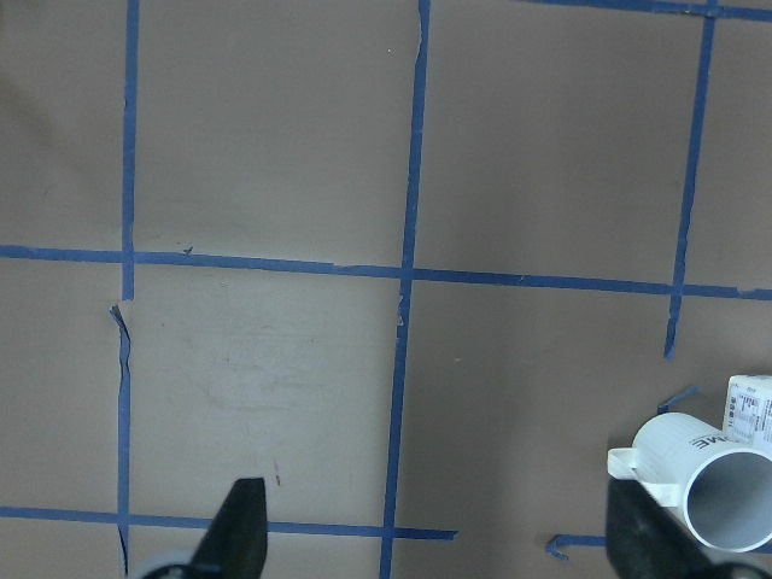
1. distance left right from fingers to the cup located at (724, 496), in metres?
0.268 to the right
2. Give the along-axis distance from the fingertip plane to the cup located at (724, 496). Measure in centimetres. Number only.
29.7
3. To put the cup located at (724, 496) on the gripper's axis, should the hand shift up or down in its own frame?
down
